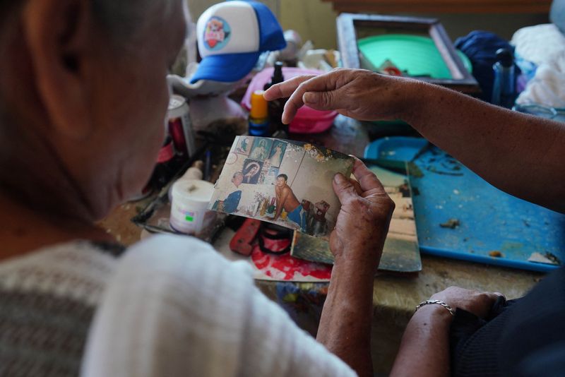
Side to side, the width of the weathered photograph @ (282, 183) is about 14.4 centimetres.
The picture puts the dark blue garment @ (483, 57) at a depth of 104.2 centimetres.
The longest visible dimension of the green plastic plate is 24.8 centimetres.
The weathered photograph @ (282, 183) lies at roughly 62.3 centimetres from the camera.
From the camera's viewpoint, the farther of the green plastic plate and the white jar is the green plastic plate.
